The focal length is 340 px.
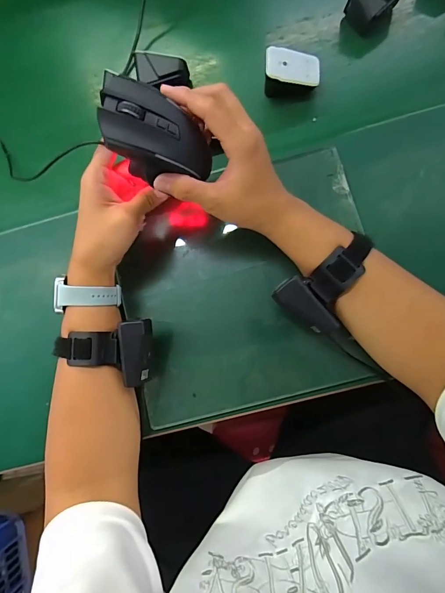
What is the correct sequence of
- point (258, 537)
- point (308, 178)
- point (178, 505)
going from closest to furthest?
point (258, 537), point (308, 178), point (178, 505)

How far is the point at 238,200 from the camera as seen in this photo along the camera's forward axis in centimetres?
32.4

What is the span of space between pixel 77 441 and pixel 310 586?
0.808 ft

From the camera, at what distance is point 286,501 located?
0.388m

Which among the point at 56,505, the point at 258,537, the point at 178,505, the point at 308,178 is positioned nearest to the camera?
the point at 56,505

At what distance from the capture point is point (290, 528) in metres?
0.357

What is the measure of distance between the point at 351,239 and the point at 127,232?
22.5cm

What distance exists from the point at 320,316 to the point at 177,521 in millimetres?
490

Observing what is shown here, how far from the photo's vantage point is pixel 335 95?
44.6 cm

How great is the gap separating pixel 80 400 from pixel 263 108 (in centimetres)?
42.1

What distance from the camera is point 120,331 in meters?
0.351

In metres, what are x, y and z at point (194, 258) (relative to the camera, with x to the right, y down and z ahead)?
(-0.035, -0.047, 0.419)

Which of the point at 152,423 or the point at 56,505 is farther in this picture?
the point at 152,423

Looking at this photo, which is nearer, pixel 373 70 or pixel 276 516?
pixel 276 516

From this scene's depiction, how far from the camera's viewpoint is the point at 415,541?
24.8 cm

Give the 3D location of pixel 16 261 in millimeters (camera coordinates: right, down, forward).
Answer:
(-268, -46, 442)

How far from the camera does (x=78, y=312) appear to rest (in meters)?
0.355

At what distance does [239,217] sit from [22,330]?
31.5 centimetres

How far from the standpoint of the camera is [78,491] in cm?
32.4

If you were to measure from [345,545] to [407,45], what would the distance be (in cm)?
58.1

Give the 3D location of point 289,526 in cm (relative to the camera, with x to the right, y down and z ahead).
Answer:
(7.1, 24.4, 36.0)

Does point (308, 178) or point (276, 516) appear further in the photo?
point (308, 178)

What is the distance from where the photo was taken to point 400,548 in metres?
0.249
